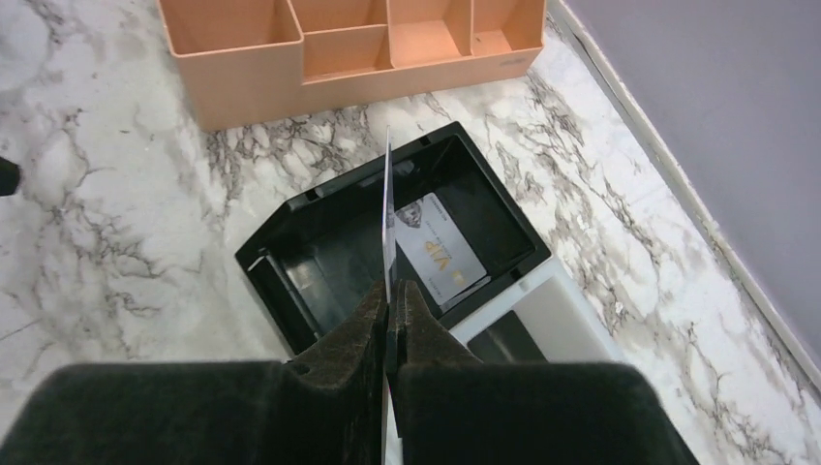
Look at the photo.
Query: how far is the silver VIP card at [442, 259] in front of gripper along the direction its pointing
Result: Around 12.9cm
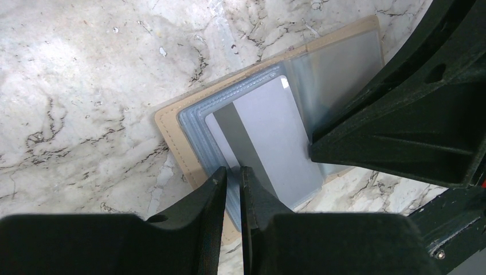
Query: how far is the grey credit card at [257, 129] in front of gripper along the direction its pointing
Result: Around 2.1cm
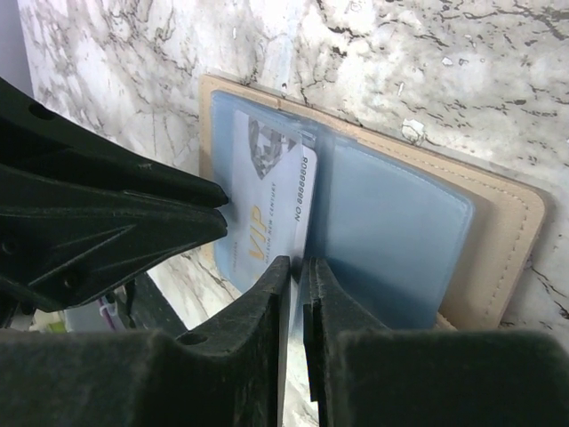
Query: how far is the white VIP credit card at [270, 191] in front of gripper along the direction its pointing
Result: Around 2.7cm
